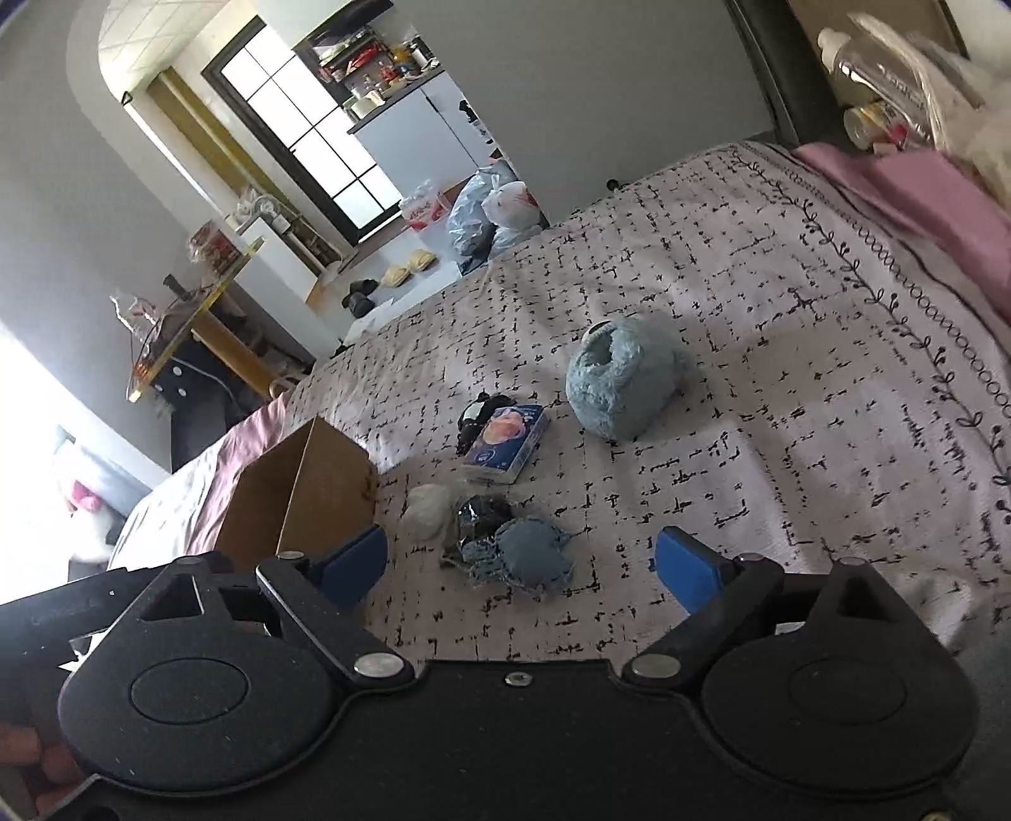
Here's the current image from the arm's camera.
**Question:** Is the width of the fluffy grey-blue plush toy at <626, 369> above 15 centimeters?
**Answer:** no

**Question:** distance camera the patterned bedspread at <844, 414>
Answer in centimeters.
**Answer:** I'd estimate 24.7 centimeters.

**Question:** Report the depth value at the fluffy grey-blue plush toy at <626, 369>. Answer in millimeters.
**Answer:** It's 303 millimeters away.

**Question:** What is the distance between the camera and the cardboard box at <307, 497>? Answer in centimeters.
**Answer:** Roughly 37.3 centimeters.

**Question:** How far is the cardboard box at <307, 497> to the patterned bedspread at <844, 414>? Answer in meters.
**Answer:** Best guess: 0.414 meters.

